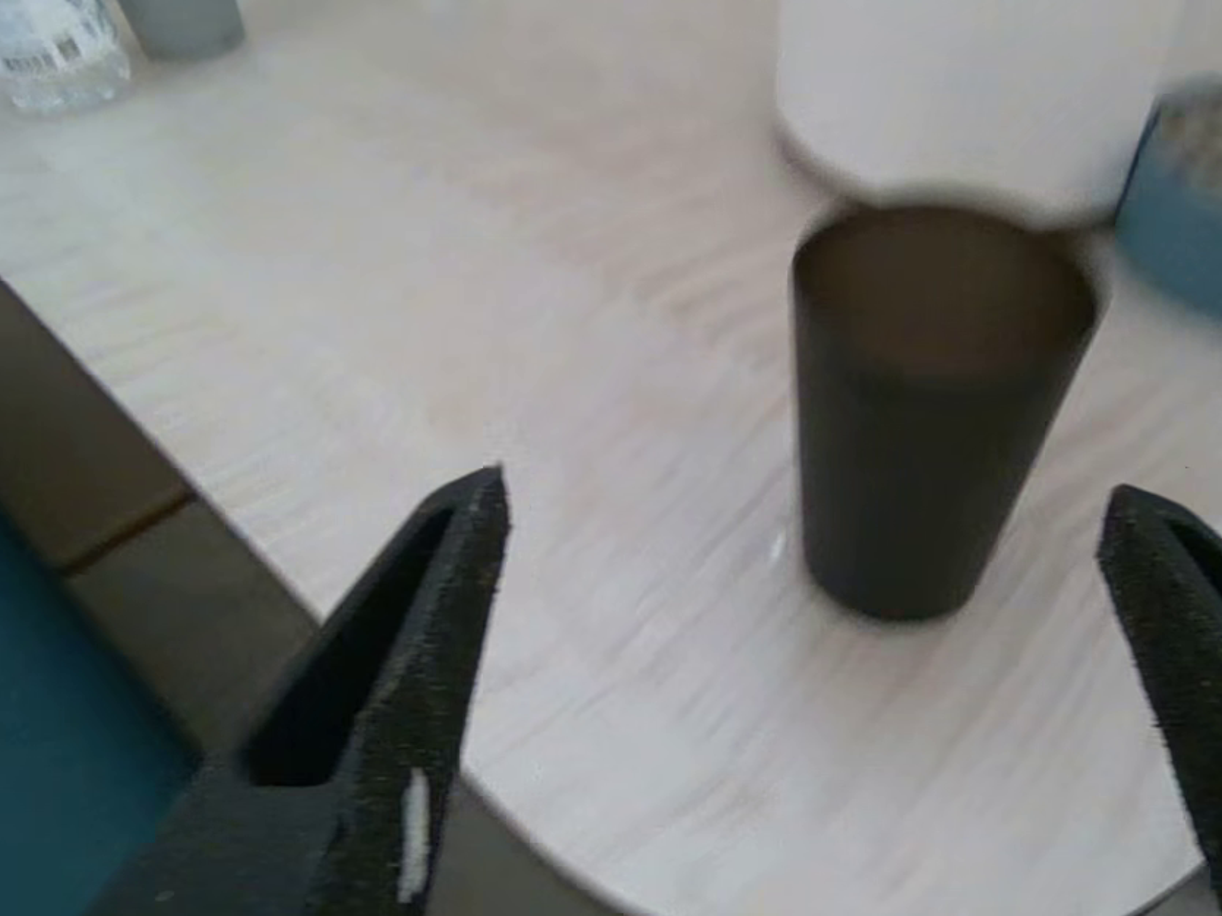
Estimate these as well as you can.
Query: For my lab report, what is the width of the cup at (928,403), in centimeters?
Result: 6.8
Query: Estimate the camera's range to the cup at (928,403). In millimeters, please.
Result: 222
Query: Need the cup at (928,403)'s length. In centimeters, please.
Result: 12.2
